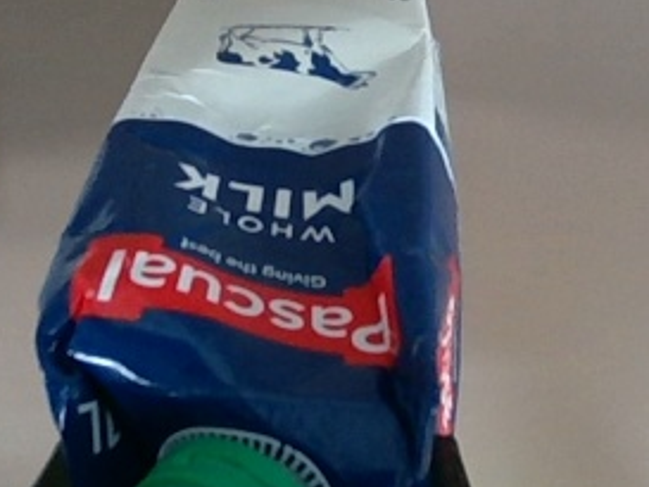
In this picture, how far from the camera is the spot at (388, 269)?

15.2 cm

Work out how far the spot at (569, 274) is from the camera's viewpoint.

47.2 cm

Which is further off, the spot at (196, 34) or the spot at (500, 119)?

The spot at (500, 119)

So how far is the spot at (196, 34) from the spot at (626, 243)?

29.1 cm

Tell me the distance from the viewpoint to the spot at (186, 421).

13.2 cm

